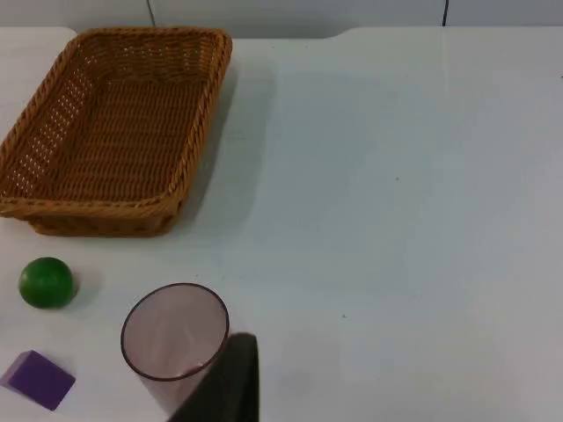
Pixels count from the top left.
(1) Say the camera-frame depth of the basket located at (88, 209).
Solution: ~18.0in.
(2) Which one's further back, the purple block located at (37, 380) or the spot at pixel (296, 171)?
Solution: The spot at pixel (296, 171).
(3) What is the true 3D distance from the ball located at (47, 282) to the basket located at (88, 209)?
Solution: ~2.7in.
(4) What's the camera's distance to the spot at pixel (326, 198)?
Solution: ~21.1in.
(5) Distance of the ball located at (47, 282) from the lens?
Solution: ~17.8in.
